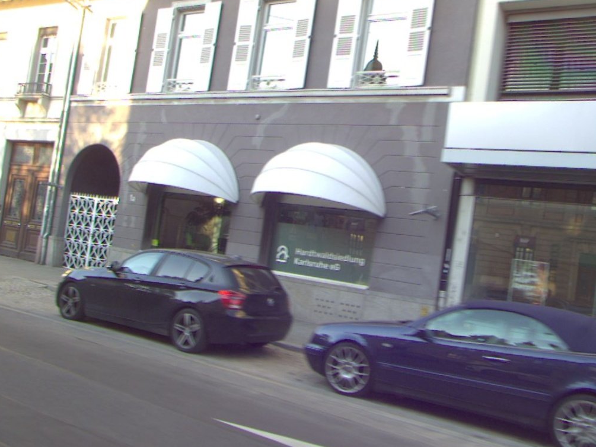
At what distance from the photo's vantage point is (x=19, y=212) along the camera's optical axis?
64.6 feet

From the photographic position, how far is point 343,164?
12.0 metres

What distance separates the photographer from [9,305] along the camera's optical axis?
10790 millimetres

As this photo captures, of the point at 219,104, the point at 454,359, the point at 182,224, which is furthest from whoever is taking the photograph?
the point at 182,224

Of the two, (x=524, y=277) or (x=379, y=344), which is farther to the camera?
(x=524, y=277)

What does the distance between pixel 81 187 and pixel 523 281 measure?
13742 mm

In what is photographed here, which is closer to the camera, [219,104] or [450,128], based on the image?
[450,128]

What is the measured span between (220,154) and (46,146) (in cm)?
756

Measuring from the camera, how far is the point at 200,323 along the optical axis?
26.9 feet

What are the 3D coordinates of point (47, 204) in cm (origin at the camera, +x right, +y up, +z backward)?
(-754, 52, -1834)

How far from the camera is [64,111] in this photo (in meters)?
18.4

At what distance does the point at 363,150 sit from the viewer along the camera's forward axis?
12.7 meters

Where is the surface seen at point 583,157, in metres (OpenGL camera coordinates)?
(4.59, 1.02, -9.16)

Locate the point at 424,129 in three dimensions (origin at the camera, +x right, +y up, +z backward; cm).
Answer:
(262, 185, -1197)

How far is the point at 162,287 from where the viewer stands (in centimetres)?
877

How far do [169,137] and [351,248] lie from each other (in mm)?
6144

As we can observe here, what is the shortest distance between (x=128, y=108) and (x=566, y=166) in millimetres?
12158

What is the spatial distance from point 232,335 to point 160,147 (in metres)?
9.20

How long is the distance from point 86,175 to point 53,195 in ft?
3.95

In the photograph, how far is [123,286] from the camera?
9150 mm

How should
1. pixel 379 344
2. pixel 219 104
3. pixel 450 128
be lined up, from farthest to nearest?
1. pixel 219 104
2. pixel 450 128
3. pixel 379 344

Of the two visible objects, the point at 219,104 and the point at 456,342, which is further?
the point at 219,104

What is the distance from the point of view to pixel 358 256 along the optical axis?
1277 cm
